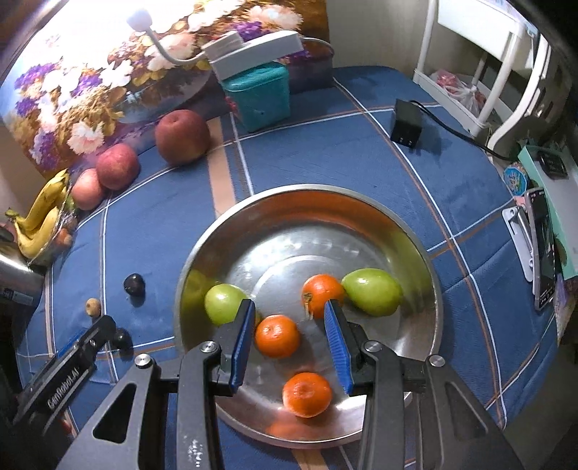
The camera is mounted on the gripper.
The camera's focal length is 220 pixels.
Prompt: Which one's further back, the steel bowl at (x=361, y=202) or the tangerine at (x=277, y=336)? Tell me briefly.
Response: Farther: the steel bowl

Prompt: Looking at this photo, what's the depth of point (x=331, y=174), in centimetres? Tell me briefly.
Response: Estimated at 24.4 centimeters.

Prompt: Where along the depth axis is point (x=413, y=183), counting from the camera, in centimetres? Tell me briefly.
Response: Point (x=413, y=183) sits about 23.1 centimeters away.

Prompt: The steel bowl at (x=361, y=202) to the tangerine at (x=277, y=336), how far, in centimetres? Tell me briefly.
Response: Roughly 13.8 centimeters.

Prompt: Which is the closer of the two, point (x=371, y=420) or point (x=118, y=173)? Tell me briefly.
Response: Closer: point (x=371, y=420)

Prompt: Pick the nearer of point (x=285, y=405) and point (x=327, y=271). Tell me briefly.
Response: Looks like point (x=285, y=405).

